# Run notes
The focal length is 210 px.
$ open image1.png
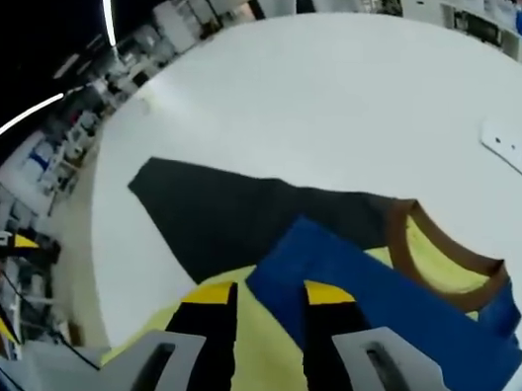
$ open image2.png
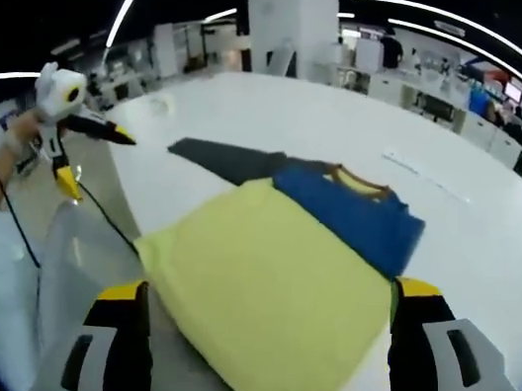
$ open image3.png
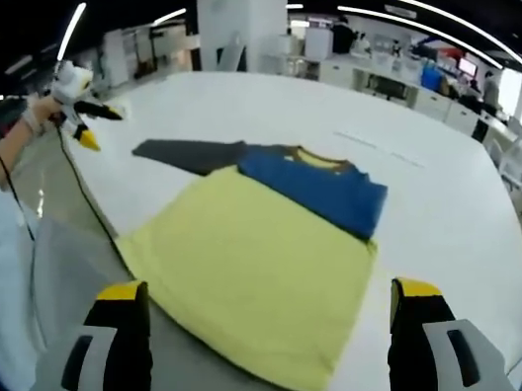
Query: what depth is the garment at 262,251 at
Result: roughly 299 millimetres
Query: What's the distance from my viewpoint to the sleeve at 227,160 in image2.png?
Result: roughly 502 millimetres
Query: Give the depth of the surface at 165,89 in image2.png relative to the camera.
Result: roughly 1395 millimetres
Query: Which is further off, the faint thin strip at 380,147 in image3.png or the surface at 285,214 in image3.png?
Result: the faint thin strip at 380,147 in image3.png
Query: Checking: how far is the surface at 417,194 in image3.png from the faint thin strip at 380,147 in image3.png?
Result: roughly 199 millimetres
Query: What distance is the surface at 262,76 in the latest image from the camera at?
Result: roughly 1175 millimetres
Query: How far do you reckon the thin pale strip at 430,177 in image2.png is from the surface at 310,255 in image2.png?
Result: roughly 419 millimetres
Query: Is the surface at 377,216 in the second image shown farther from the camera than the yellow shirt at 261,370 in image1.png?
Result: yes
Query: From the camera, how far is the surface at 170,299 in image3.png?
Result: roughly 242 millimetres
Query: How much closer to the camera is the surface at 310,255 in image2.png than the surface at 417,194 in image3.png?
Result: 79 millimetres
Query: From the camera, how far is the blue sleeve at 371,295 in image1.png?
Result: roughly 138 millimetres
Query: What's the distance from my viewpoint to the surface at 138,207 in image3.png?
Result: roughly 371 millimetres
